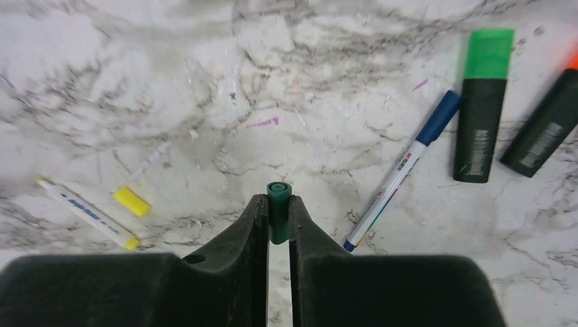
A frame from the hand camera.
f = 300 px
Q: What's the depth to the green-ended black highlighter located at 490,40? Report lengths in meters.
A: 0.196
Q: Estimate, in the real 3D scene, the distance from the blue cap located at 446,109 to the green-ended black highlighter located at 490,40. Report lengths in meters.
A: 0.051
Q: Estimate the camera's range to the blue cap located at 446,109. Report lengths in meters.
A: 0.209
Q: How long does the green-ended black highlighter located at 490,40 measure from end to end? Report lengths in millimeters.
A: 105
